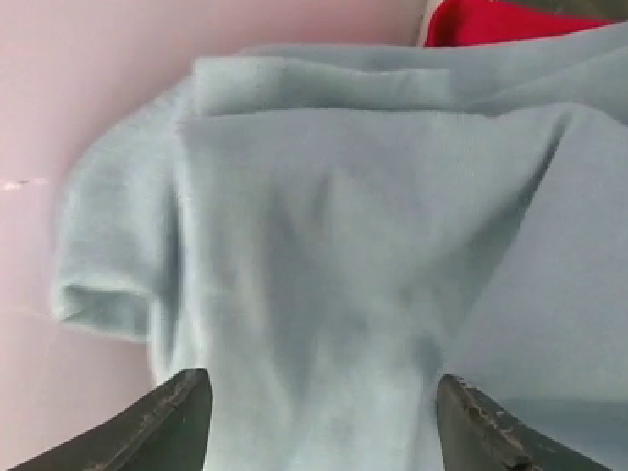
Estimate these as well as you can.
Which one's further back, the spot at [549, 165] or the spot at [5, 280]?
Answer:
spot at [5, 280]
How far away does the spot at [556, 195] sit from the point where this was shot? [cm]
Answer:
15.4
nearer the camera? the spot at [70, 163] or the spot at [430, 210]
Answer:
spot at [430, 210]
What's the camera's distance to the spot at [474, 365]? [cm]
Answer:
15.2
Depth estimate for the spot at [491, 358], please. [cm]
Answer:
15.1
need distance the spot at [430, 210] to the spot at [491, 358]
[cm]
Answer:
3.8
